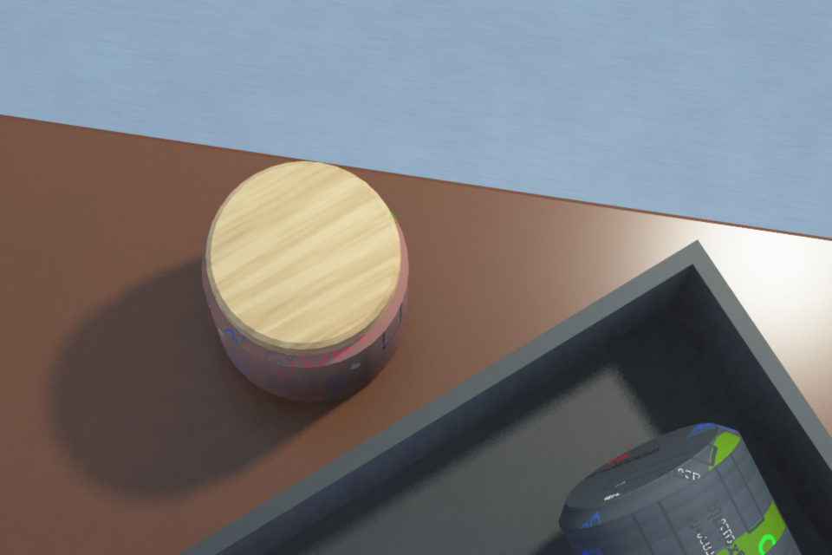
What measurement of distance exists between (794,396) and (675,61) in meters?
0.930

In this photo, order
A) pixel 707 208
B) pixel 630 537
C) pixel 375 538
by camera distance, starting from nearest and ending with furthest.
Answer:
pixel 630 537
pixel 375 538
pixel 707 208

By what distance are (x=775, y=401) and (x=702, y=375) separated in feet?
0.217

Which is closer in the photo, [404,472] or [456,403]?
[456,403]

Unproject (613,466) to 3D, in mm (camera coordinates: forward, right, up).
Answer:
(783, 76, -73)

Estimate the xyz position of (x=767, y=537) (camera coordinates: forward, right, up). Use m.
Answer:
(0.739, 0.129, -0.095)

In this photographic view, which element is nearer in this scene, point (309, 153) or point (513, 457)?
point (513, 457)

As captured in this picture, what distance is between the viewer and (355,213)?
0.767 m

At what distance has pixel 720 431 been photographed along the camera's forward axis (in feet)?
2.471

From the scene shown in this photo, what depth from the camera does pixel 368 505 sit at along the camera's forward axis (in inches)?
32.74

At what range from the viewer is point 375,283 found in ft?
2.495

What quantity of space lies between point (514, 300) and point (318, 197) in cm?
12.5

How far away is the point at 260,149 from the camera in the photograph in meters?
1.648

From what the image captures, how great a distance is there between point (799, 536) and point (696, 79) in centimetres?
88.3

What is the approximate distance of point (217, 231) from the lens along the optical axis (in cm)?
76.5

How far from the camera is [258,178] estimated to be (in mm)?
770

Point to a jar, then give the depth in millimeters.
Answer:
[307,280], 760 millimeters

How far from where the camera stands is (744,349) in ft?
2.572
